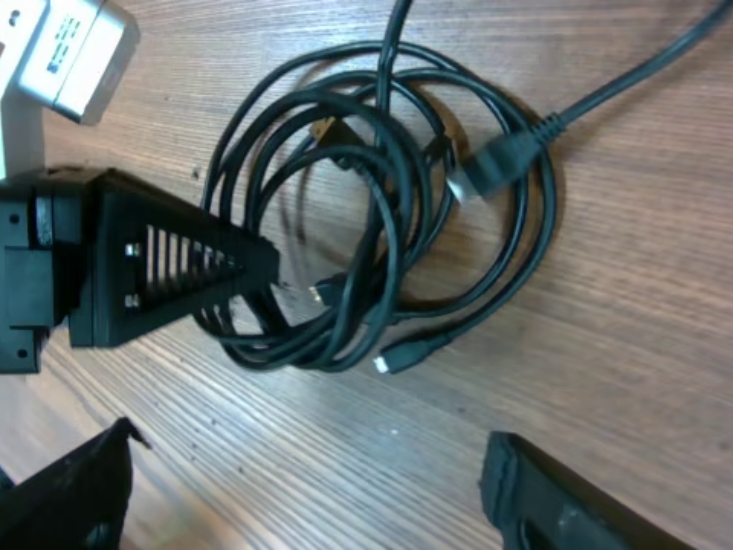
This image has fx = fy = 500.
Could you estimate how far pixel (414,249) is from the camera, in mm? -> 235 millimetres
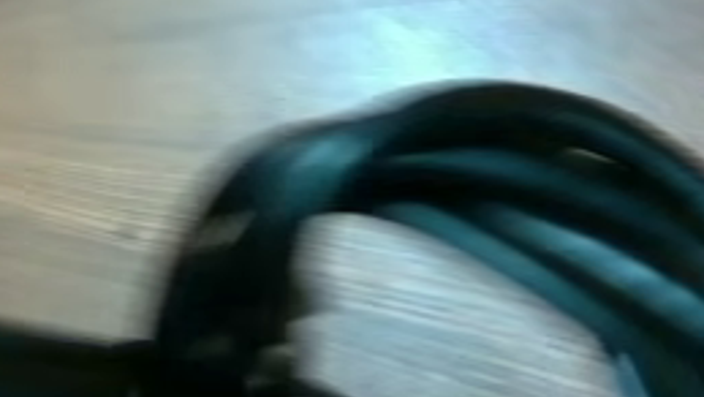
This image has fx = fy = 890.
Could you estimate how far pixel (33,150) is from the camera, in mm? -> 486 millimetres
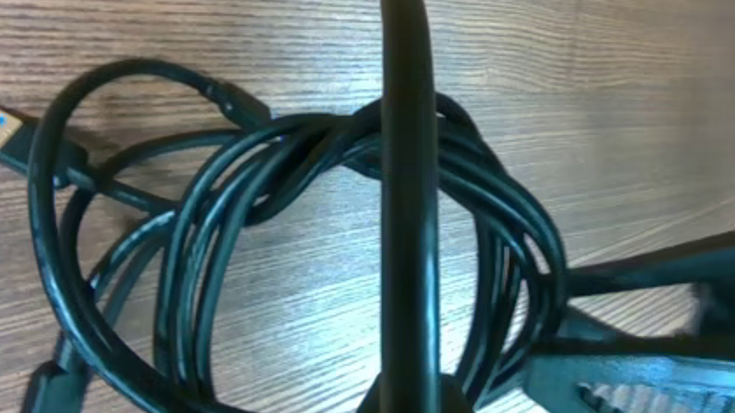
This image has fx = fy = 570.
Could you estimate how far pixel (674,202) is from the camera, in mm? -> 457 millimetres
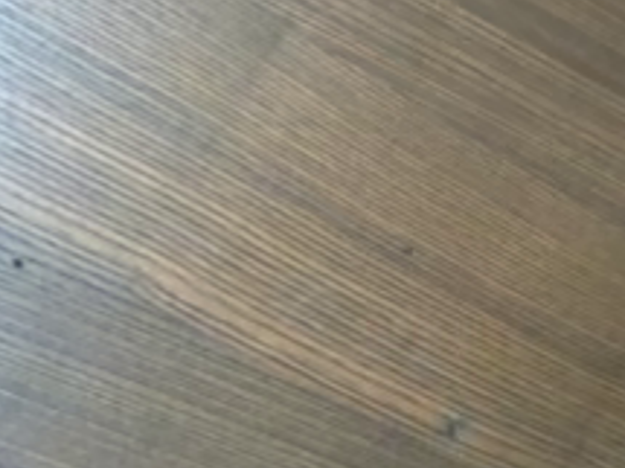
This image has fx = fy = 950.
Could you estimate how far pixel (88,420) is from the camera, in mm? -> 321 millimetres
